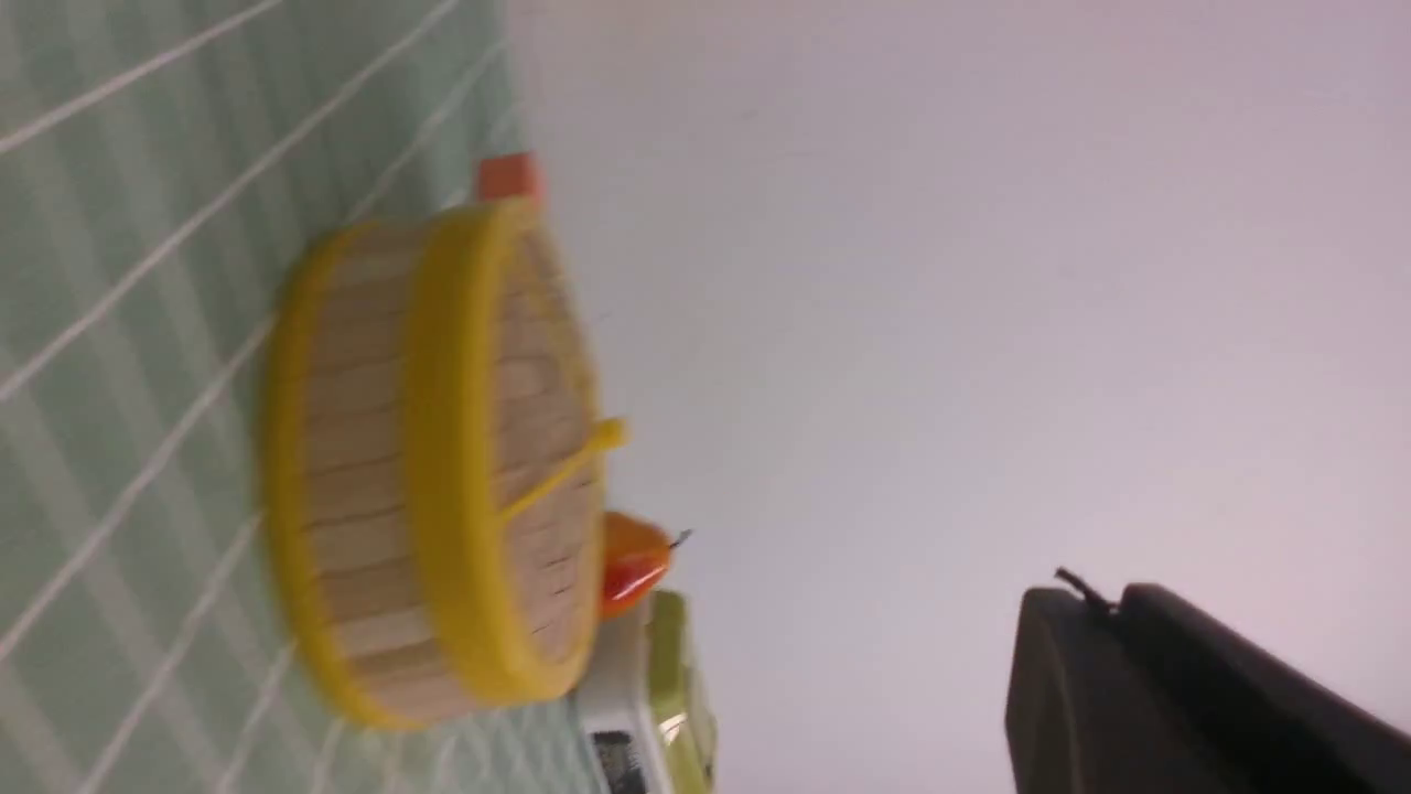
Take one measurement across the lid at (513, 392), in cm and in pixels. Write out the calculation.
True span ~ 20.2 cm
Edge pixels: (512, 200), (517, 701)
Span in the image = sqrt((517 - 512)**2 + (701 - 200)**2) = 501 px
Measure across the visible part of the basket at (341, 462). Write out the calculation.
True span ~ 19.5 cm
Edge pixels: (394, 220), (489, 707)
Span in the image = sqrt((489 - 394)**2 + (707 - 220)**2) = 496 px
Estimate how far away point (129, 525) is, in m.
0.262
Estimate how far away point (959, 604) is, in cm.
89.0
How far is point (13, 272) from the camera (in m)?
0.225
